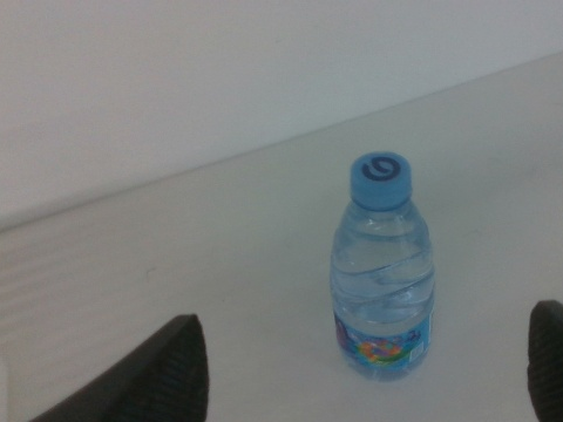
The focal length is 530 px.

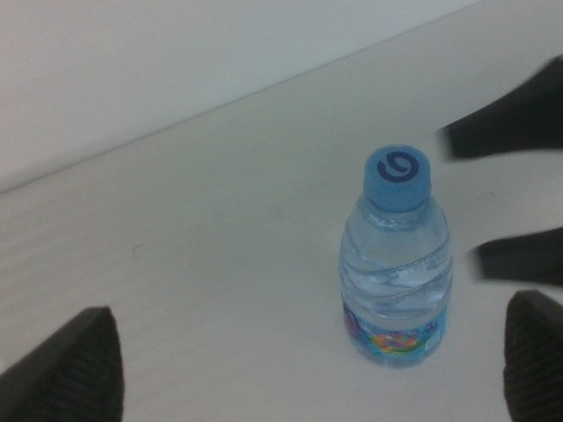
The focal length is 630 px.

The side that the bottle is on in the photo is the right.
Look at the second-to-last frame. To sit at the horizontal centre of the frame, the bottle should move left.
